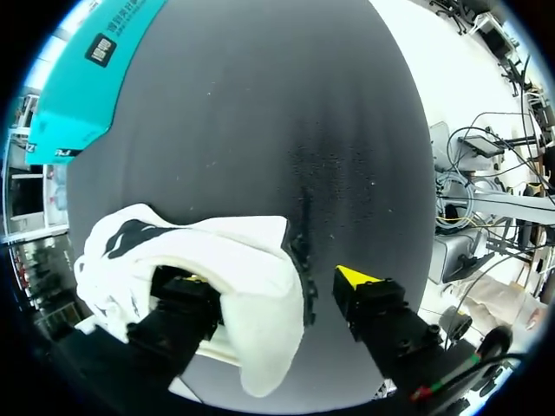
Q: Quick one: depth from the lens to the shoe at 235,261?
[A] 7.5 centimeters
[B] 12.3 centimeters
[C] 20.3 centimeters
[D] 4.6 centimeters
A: [A]
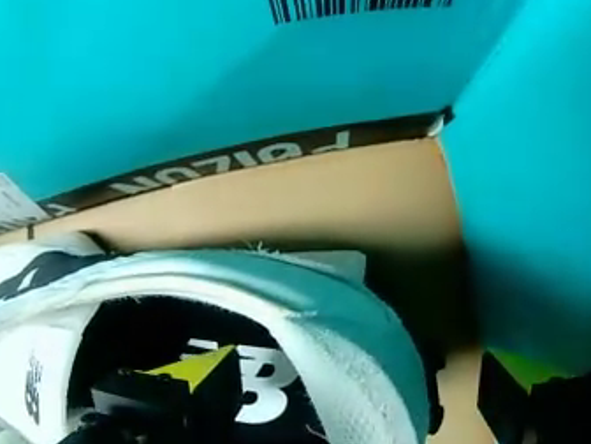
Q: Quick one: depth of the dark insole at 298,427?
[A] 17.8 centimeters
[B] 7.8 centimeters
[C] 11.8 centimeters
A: [C]
